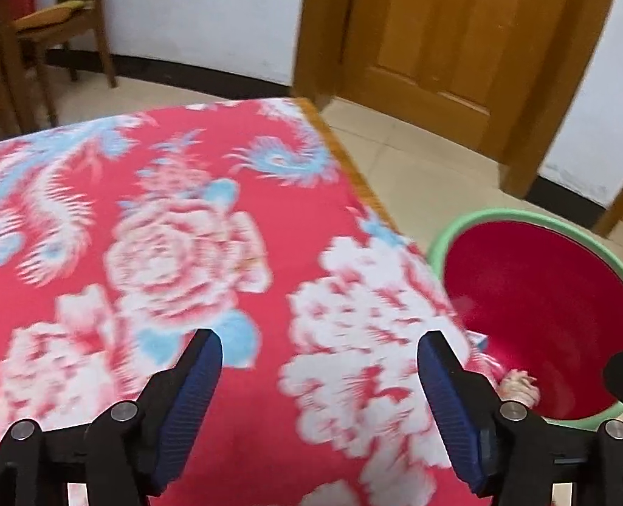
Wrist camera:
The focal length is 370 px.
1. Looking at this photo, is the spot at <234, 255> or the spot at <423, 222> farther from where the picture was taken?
The spot at <423, 222>.
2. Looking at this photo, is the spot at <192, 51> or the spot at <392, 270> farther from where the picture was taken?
The spot at <192, 51>.
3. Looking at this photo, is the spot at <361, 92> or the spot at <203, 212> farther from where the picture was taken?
The spot at <361, 92>.
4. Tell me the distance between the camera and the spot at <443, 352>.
Approximately 10.2 cm.
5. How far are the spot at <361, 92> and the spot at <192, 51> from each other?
Approximately 74.8 cm.
